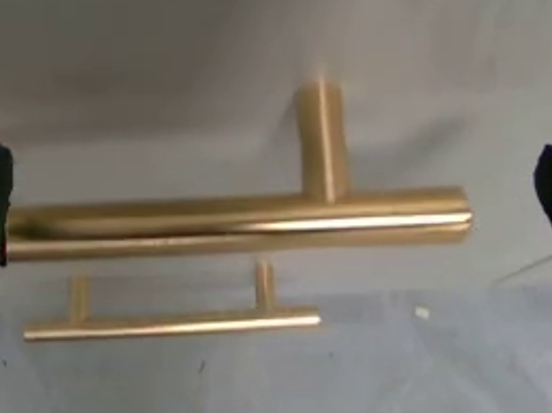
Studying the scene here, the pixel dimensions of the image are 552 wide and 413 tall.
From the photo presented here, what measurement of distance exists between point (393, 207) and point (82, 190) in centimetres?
9.8

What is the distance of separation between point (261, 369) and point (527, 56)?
17.23 inches

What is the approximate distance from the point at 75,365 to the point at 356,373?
0.219 metres

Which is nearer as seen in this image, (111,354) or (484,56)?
(484,56)

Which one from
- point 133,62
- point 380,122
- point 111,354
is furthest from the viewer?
point 111,354

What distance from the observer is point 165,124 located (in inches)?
6.31

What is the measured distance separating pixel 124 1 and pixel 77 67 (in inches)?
0.98

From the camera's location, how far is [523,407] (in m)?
0.551

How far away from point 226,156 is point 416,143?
0.050m

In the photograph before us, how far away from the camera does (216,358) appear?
1.800 feet

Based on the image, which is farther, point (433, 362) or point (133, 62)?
point (433, 362)

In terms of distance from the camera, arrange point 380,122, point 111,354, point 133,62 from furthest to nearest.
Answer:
point 111,354 > point 380,122 > point 133,62

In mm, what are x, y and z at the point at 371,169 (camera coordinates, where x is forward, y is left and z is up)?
(202, -27, 11)

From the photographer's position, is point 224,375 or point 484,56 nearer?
point 484,56

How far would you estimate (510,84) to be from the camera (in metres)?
0.157

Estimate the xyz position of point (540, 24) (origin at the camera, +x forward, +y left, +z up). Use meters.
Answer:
(0.132, -0.049, 0.034)

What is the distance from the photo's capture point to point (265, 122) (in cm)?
16.4

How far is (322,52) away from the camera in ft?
0.443

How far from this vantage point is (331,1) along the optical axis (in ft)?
0.389

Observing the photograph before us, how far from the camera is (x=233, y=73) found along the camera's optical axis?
139 mm

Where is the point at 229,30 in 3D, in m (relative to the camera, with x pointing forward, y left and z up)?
(0.124, 0.009, 0.032)

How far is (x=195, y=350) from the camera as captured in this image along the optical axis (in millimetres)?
547

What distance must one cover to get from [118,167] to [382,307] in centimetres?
41.0
